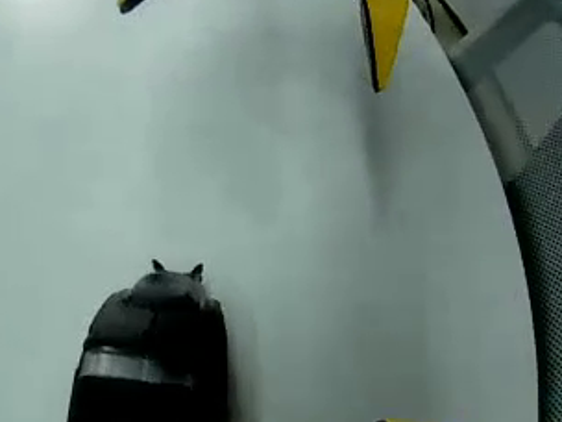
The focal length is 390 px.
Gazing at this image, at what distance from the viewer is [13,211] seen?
0.198 m

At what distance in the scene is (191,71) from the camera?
0.277 metres

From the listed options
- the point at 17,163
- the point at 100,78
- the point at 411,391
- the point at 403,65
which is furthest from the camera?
the point at 403,65

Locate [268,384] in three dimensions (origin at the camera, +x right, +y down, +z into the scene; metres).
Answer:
(-0.003, 0.082, 0.175)

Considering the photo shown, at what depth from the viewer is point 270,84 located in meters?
0.278

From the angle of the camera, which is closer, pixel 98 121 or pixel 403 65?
pixel 98 121

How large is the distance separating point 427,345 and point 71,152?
0.245 meters

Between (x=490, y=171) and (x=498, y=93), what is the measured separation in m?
0.114

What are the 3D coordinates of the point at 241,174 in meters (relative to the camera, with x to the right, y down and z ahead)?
(-0.024, -0.022, 0.233)

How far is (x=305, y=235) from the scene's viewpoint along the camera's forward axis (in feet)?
0.717

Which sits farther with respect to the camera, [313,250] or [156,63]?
[156,63]

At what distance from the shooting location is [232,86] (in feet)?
0.893

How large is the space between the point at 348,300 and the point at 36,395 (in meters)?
0.169

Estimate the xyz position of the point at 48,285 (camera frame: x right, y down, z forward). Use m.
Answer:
(-0.123, 0.040, 0.180)

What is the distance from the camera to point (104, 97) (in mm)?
253

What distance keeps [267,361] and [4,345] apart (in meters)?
0.139

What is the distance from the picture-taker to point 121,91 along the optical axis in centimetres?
25.8

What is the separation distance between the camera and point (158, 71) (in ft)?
0.896

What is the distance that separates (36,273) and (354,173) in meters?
0.199

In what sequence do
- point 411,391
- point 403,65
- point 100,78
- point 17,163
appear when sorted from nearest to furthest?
1. point 411,391
2. point 17,163
3. point 100,78
4. point 403,65

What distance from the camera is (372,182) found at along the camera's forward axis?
0.244m

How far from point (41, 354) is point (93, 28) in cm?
28.2

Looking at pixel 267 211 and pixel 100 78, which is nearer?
pixel 267 211
